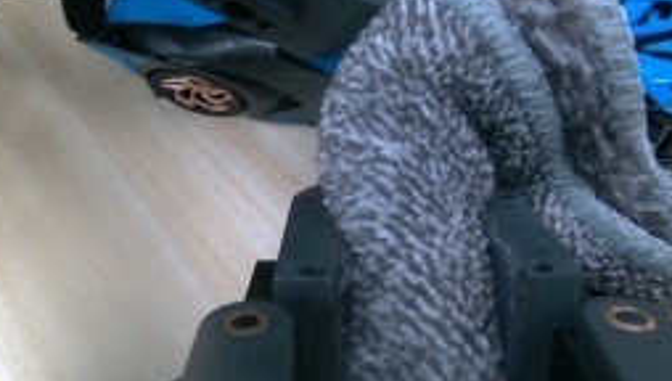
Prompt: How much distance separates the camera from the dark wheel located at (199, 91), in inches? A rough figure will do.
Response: 5in

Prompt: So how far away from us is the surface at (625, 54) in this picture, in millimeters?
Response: 72mm

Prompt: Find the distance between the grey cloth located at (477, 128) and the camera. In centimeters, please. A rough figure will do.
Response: 7cm

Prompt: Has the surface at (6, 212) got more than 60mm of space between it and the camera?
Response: yes

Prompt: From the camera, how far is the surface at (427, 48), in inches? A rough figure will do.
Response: 3in

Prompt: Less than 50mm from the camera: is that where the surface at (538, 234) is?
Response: no

